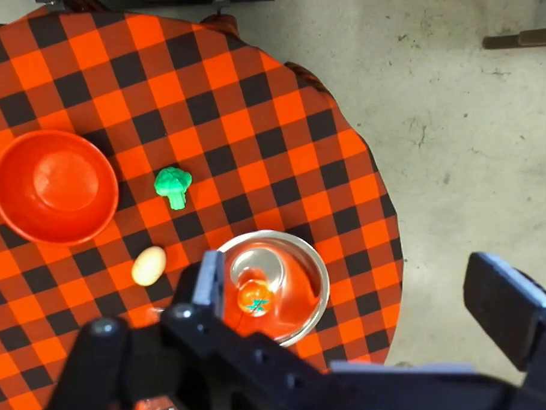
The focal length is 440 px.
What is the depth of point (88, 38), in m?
0.583
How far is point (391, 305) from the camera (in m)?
0.759
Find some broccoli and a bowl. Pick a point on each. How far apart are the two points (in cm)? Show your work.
Broccoli: pixel (172, 184), depth ≈ 60.2 cm
Bowl: pixel (56, 186), depth ≈ 63.7 cm
Difference across the image ≈ 17.5 cm
Depth difference = 63.7 − 60.2 = 3.5 cm
Total distance = √(difference across the image² + depth difference²) = √(17.5² + 3.5²) = 17.8 cm
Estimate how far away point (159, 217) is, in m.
0.668
